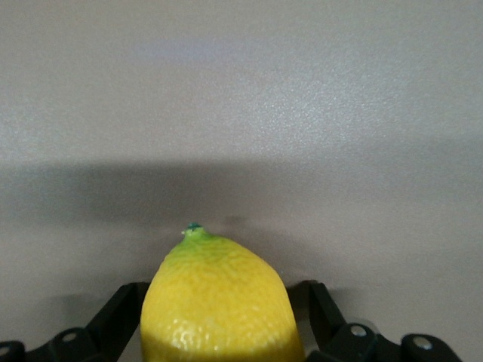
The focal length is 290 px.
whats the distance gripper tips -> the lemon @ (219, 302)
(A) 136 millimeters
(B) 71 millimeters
B
